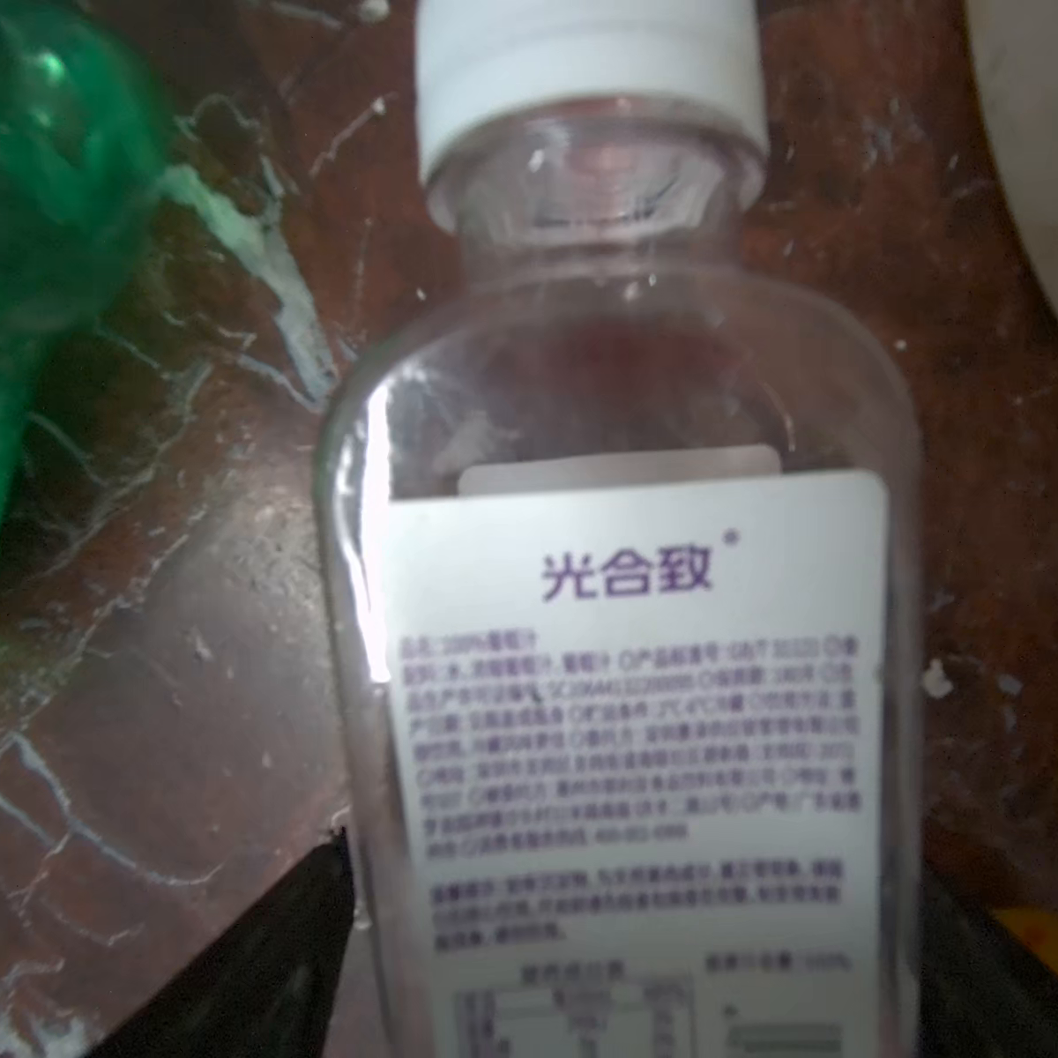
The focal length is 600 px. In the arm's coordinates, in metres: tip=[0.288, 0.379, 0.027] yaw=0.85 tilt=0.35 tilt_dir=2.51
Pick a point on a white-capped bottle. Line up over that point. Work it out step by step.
White-capped bottle: pixel (643, 894)
Going straight down, the gripper lands at: (599, 873)
Offset right in the image: about 0.005 m
Offset up in the image: about 0.018 m (as if seen from straight overhead; perspective puts the point's pixel below the landing spot)
Image right, in the arm's axes = (cos(yaw), sin(yaw)) = (cos(0.85), sin(0.85)) = (0.660, 0.751)
Image up, in the arm's axes = (-sin(yaw), cos(yaw)) = (-0.751, 0.660)
Move = offset right * image right + offset up * image up = 0.005 * (0.660, 0.751) + 0.018 * (-0.751, 0.660) = (-0.010, 0.016) m
Target = tip + move = (0.288, 0.379) + (-0.010, 0.016) = (0.278, 0.395) m
Length of the move = sqrt((-0.010)^2 + 0.016^2) = 0.019 m
Lined up before moving (within 0.02 m)? 0.019 < 0.02, so yes
